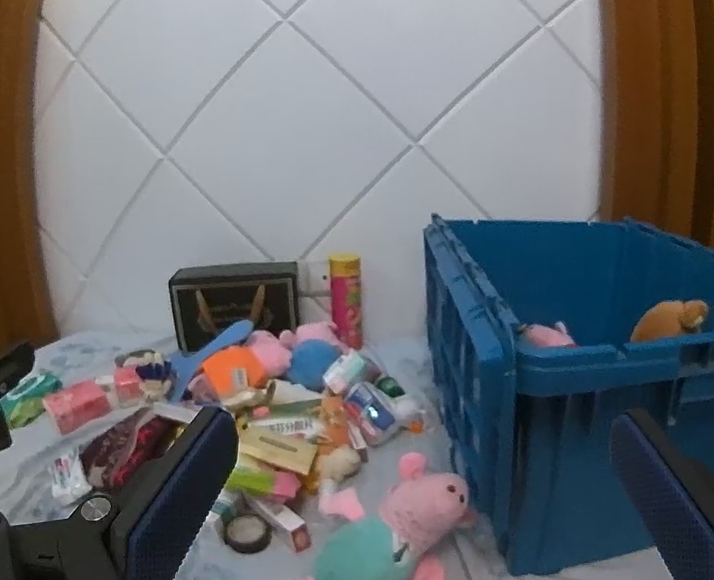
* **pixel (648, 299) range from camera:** 0.673 m.
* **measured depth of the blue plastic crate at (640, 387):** 0.286 m.
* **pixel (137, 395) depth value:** 0.754 m.
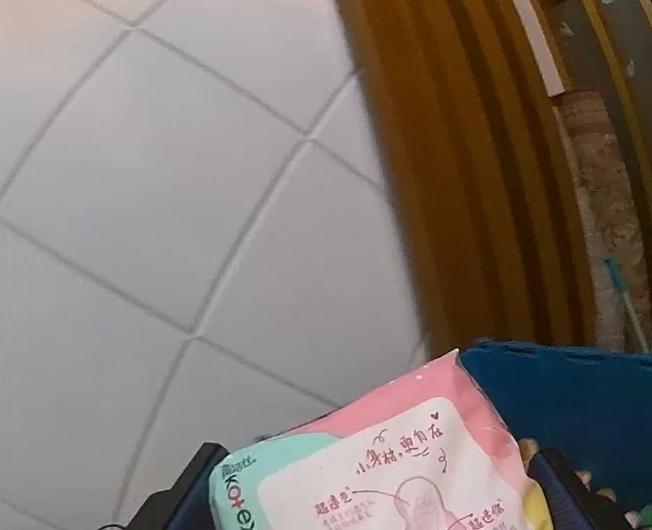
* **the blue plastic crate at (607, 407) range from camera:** 0.445 m.
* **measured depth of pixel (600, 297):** 0.972 m.
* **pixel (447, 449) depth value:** 0.095 m.
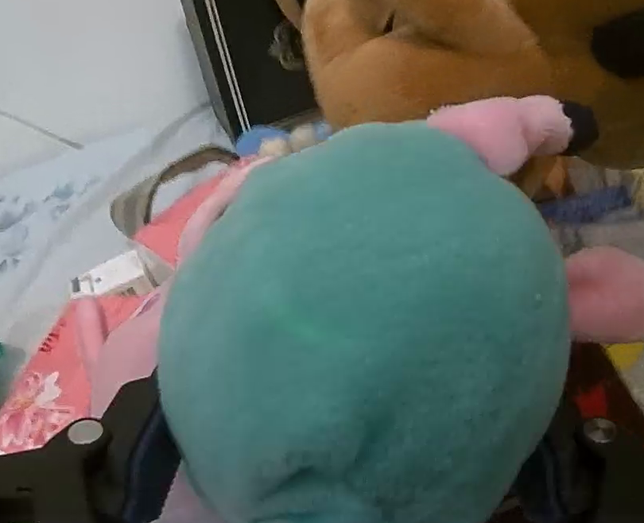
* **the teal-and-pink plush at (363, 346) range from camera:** 0.072 m.
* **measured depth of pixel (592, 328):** 0.100 m.
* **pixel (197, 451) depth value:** 0.082 m.
